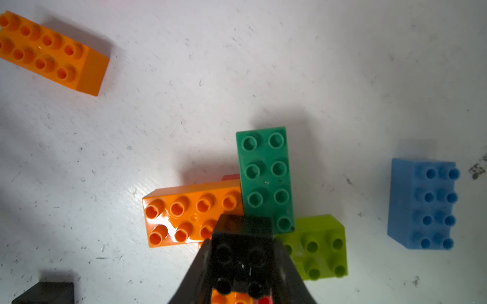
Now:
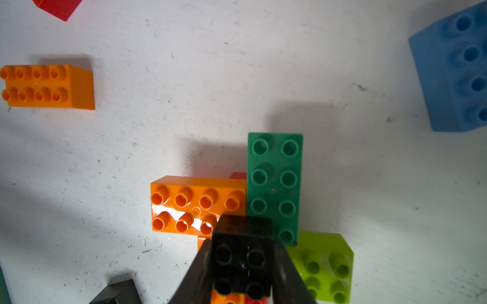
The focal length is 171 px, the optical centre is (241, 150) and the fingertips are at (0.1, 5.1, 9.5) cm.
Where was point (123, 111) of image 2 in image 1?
[129, 111]
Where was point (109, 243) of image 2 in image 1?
[60, 238]
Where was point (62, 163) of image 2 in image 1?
[34, 134]
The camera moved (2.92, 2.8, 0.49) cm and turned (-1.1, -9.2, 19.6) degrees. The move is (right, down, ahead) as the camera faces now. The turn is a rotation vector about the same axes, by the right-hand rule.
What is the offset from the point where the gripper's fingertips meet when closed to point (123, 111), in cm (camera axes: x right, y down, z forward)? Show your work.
In image 1: (129, 111)
Lens distortion: small
With the camera's turn undone = (129, 111) rotated by (1.1, 9.2, -19.6) degrees = (158, 143)
Parallax in x = 158 - 123 = 35 px
Pixels from centre = 158 - 241 = -83 px
Depth = (focal length * move right - pixels from centre * move ahead) / parallax = (171 * 2.92 - (-83) * 0.49) / 35 = (499.32 - (-40.67)) / 35 = 539.99 / 35 = 15.4 cm
Right of the camera ~ -10.7 cm
Down from the camera ~ -3.3 cm
Offset = (right, down, depth) - fingertips = (-10.7, -3.3, 15.4) - (0.1, 5.1, 9.5) = (-10.8, -8.4, 5.9) cm
Between the fingers? no
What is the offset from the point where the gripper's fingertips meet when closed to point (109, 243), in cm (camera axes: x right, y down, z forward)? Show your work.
In image 1: (60, 238)
Lens distortion: small
With the camera's turn undone = (60, 238) rotated by (1.1, 9.2, -19.6) degrees = (143, 267)
Parallax in x = 143 - 109 = 34 px
Pixels from centre = 143 - 241 = -98 px
Depth = (focal length * move right - pixels from centre * move ahead) / parallax = (171 * 2.92 - (-98) * 0.49) / 34 = (499.32 - (-48.02)) / 34 = 547.34 / 34 = 16.1 cm
Right of the camera ~ -12.5 cm
Down from the camera ~ 8.2 cm
Offset = (right, down, depth) - fingertips = (-12.5, 8.2, 16.1) - (0.1, 5.1, 9.5) = (-12.6, 3.1, 6.6) cm
Between the fingers? no
